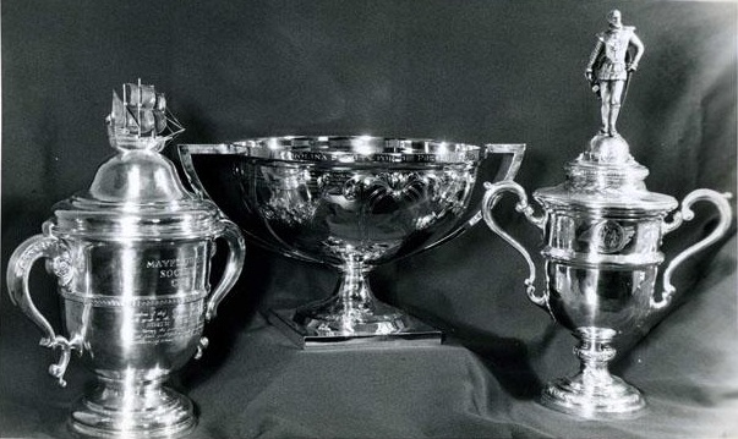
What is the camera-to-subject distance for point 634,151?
6.16ft

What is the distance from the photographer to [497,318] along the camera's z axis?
6.19 ft

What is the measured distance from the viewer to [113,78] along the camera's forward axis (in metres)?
1.67

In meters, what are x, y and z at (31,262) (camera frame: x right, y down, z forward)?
(-0.43, 0.06, 1.36)

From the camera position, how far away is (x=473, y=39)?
1843 millimetres

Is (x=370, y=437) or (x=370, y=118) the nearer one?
(x=370, y=437)

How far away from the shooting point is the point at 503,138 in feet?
6.14

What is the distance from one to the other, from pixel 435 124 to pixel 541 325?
404 millimetres

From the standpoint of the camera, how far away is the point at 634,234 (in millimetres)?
1503

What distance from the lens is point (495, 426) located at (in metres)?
1.46

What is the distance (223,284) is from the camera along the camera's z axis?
1.49 metres

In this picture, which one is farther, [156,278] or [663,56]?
[663,56]

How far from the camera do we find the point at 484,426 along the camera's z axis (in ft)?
4.79

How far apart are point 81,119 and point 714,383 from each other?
1089 mm

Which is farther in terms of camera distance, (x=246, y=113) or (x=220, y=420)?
(x=246, y=113)

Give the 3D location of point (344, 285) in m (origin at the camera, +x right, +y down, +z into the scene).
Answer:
(-0.04, 0.10, 1.64)

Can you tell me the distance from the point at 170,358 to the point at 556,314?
0.58 meters

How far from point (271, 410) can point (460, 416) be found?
265 millimetres

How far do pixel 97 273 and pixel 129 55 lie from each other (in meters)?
0.47

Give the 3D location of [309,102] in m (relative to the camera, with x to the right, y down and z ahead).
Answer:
(-0.10, -0.20, 1.80)

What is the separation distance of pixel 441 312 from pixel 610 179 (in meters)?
0.49
